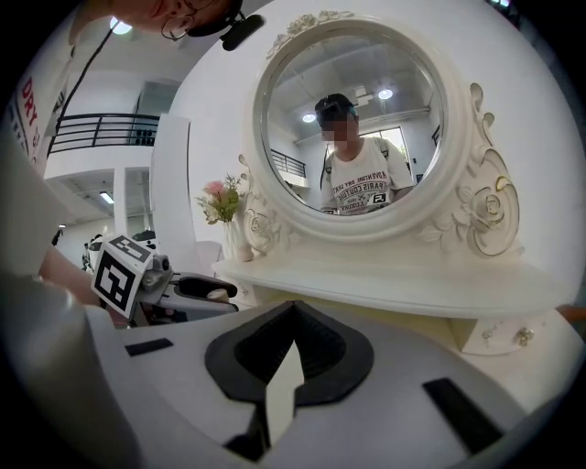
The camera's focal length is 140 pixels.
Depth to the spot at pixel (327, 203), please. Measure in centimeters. 30.3 centimeters
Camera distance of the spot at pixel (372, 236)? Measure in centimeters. 23.1 centimeters
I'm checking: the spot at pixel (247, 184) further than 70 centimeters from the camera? no
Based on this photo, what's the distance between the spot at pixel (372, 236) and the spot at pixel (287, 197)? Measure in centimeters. 20.9 centimeters
